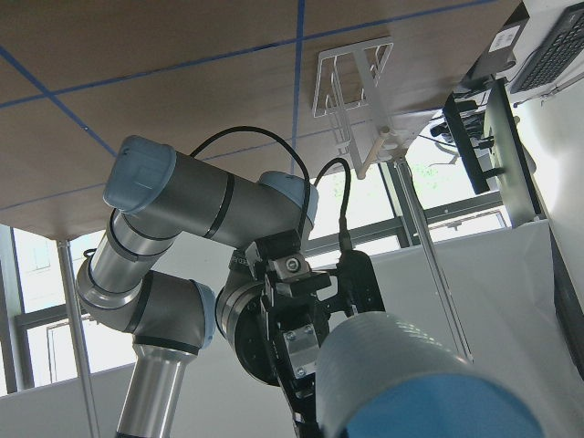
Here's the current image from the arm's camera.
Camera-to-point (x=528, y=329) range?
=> 2.72 meters.
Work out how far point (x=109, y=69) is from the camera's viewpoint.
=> 0.62 meters.
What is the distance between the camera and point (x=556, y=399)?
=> 2.65 meters.
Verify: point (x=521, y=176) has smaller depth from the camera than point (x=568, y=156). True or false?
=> True.
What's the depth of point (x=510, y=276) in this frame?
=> 2.76 meters.
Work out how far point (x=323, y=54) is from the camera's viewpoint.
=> 0.73 meters.
